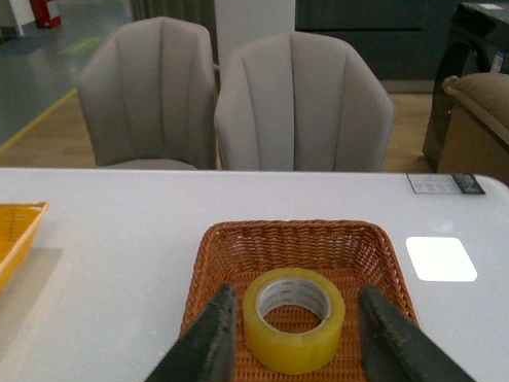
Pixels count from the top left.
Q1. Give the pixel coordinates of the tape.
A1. (293, 318)

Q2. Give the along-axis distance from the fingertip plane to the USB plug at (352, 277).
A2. The camera can't see the USB plug from here.

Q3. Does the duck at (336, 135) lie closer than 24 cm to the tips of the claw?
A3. I don't see the duck anywhere in the frame.

